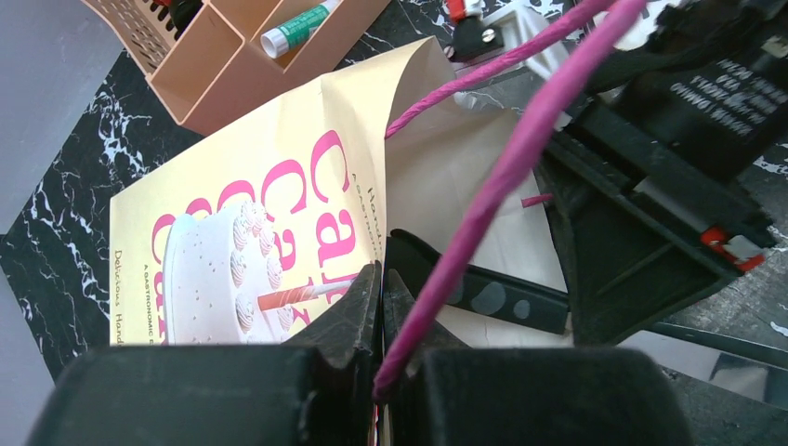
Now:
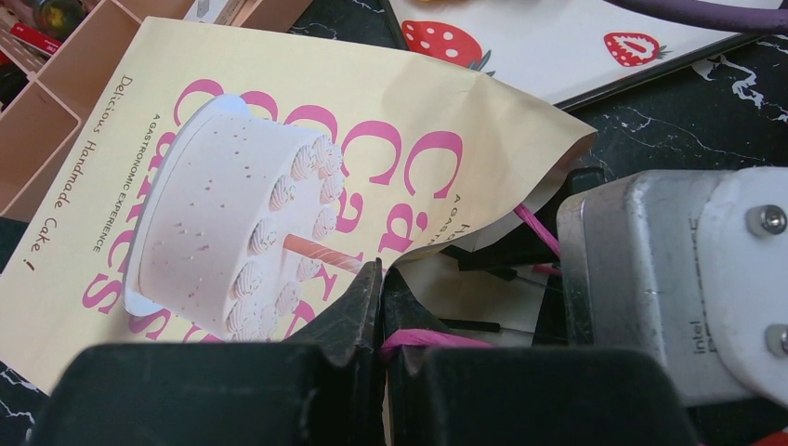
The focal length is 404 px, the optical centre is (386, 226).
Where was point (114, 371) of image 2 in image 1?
on the gripper
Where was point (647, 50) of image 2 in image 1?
out of view
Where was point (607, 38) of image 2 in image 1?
out of view
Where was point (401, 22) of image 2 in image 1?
out of view
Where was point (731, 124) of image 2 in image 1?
out of view
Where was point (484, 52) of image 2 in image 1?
out of view
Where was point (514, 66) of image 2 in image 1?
out of view
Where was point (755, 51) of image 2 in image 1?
out of view
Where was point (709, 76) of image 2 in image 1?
out of view
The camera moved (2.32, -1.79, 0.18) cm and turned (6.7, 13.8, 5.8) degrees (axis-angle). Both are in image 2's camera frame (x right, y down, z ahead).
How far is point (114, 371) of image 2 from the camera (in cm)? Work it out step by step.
Match in image 1: it moves with the camera, so can't triangulate
Estimated depth: about 3.3 cm
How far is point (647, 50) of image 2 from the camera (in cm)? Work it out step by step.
Match in image 1: out of view, so can't triangulate
Estimated depth: about 28.9 cm
